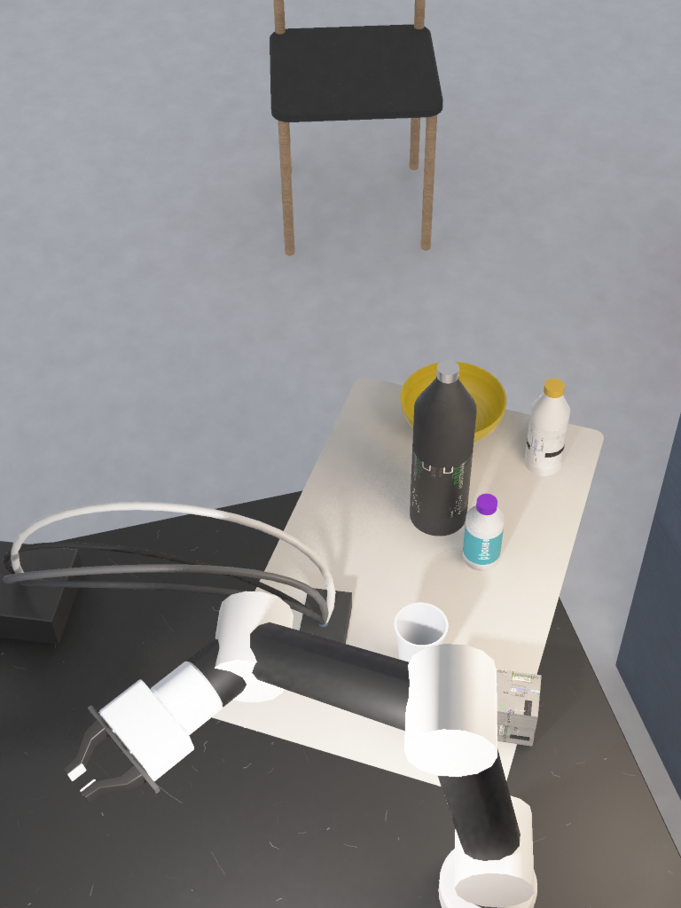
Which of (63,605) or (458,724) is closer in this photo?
(458,724)

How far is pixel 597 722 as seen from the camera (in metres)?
1.77

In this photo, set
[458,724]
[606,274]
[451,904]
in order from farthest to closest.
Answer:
1. [606,274]
2. [451,904]
3. [458,724]

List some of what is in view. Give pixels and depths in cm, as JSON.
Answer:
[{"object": "bottle", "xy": [442, 453], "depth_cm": 185.1}]

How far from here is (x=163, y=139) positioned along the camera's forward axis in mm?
4040

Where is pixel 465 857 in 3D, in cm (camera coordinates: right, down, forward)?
(14.1, 45.7, 148.6)

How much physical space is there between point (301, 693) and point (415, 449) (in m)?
0.53

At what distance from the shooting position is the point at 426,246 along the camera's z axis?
3.65m

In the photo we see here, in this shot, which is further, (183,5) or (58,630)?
(183,5)

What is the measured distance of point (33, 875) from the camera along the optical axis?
5.349ft

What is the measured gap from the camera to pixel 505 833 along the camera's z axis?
1437mm

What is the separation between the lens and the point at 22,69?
4.32 m

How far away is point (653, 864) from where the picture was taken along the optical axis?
163.2 centimetres

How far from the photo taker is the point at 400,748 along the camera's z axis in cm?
174.3

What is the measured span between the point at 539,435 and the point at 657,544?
507 millimetres

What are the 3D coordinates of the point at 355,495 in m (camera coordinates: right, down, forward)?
(0.023, 0.064, 2.044)

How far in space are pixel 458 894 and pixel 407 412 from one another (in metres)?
0.84

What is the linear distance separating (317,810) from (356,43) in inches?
95.43
